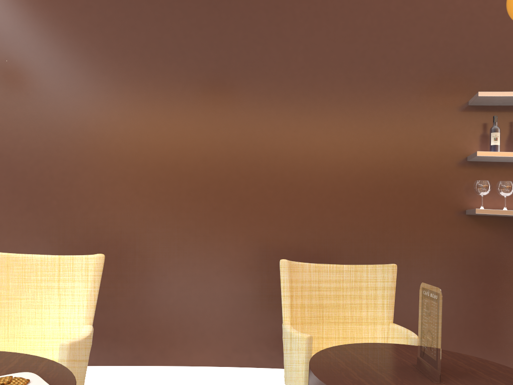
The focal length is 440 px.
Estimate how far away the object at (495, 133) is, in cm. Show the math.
Edge pixels: (494, 115), (494, 151)
True span ≈ 27.2 cm
Apparent span = 151 - 115 = 36 px
Distance from the camera = focal length * true span / apparent span = 440 * 27.2 / 36 = 332.4 cm
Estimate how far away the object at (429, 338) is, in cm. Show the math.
Edge pixels: (431, 285), (428, 377)
True span ≈ 35.6 cm
Apparent span = sqrt((431 - 428)^2 + (377 - 285)^2) = 92 px
Distance from the camera = focal length * true span / apparent span = 440 * 35.6 / 92 = 170.3 cm
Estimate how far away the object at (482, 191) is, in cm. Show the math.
Edge pixels: (482, 180), (482, 209)
True span ≈ 21.9 cm
Apparent span = 209 - 180 = 29 px
Distance from the camera = focal length * true span / apparent span = 440 * 21.9 / 29 = 332.3 cm
